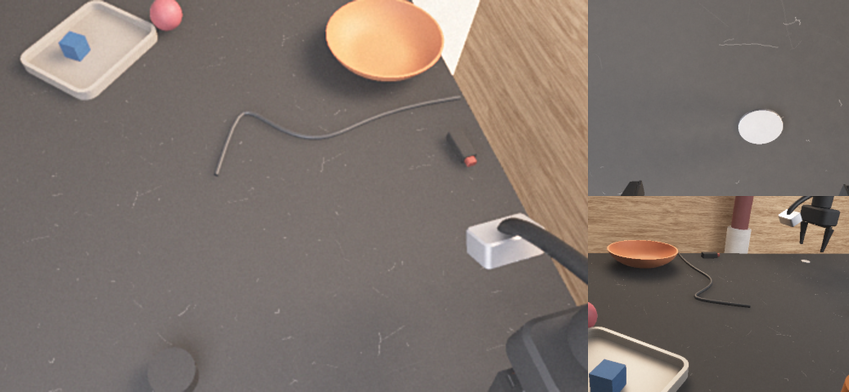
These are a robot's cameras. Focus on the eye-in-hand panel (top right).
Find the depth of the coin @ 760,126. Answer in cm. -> 14.2 cm
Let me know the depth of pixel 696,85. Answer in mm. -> 131 mm
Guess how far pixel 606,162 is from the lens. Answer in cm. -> 16.5 cm
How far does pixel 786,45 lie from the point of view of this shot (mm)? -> 117 mm
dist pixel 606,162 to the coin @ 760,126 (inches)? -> 3.9 in
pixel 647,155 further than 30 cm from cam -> no
